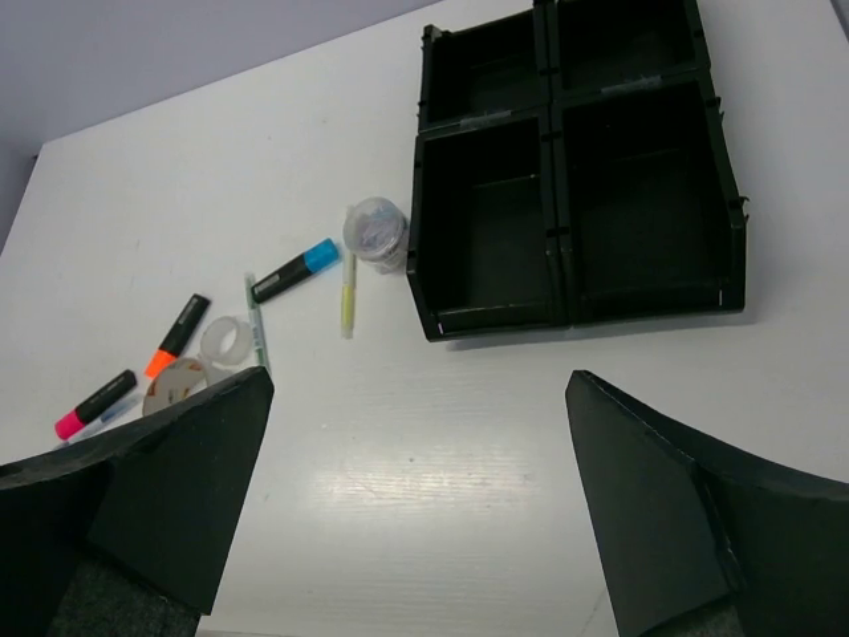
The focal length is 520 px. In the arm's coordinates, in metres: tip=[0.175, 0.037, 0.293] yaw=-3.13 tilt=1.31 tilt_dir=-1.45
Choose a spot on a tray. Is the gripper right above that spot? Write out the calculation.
Tray: pixel (557, 219)
Where the gripper would land: (570, 482)
Error right in the image ≈ 0.019 m (measured parallel to the ground, though from here the point appears left of the landing spot)
Error up in the image ≈ 0.177 m
Image right, in the arm's axes = (cos(yaw), sin(yaw)) = (cos(-3.13), sin(-3.13)) = (-1.000, -0.012)
Image up, in the arm's axes = (-sin(yaw), cos(yaw)) = (0.012, -1.000)
Move = error right · image right + error up · image up = 0.019 · (-1.000, -0.012) + 0.177 · (0.012, -1.000) = (-0.017, -0.177) m
Goal = tip + move = (0.175, 0.037) + (-0.017, -0.177) = (0.158, -0.140) m
Length of the move = √((-0.017)² + (-0.177)²) = 0.178 m
Lined up (within 0.02 m)? 0.178 ≥ 0.02, so no
